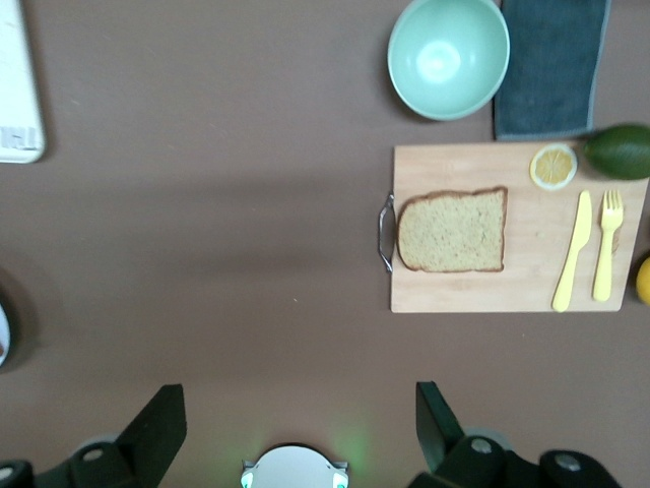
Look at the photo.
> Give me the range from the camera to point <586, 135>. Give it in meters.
0.498 meters
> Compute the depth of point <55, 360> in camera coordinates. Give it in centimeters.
63.3 centimeters
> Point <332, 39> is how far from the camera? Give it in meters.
0.477 meters
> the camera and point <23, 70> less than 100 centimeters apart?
yes
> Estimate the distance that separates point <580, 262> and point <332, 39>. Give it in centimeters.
44.4 centimeters
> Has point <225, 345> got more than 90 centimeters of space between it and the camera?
no
